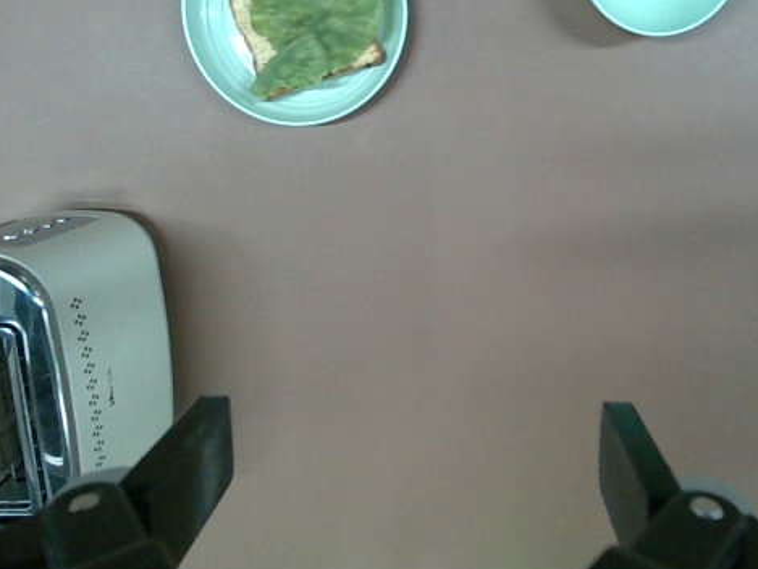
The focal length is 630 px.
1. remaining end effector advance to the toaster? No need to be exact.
28 cm
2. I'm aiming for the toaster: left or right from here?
left
